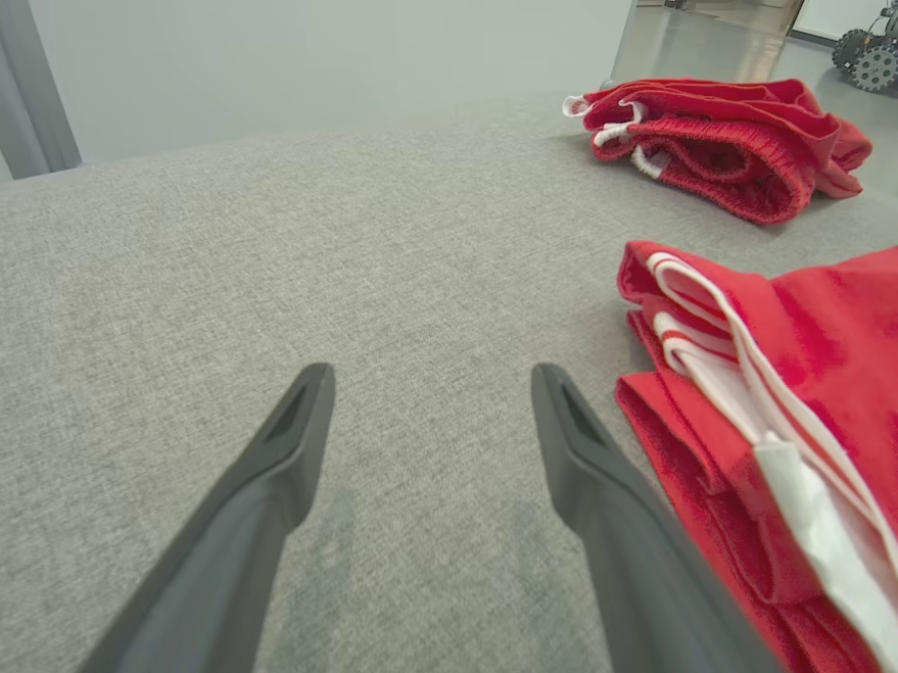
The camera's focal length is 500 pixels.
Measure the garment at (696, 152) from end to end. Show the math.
Actual size ≈ 16.6 cm
Endpoints: (593, 152), (869, 152)
Apparent size = 869 − 593 = 276 px
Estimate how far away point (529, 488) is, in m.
0.138
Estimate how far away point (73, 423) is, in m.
0.136
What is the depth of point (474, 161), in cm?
30.2
